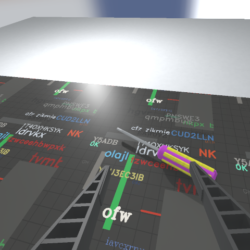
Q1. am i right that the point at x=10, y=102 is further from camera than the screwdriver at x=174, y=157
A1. yes

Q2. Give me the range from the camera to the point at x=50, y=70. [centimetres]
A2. 235.5 cm

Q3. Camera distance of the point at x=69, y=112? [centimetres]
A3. 33.7 cm

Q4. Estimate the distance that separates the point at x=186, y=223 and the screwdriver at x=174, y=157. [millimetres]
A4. 73 mm

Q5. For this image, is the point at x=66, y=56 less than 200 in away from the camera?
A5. yes

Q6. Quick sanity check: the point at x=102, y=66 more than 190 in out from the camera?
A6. no

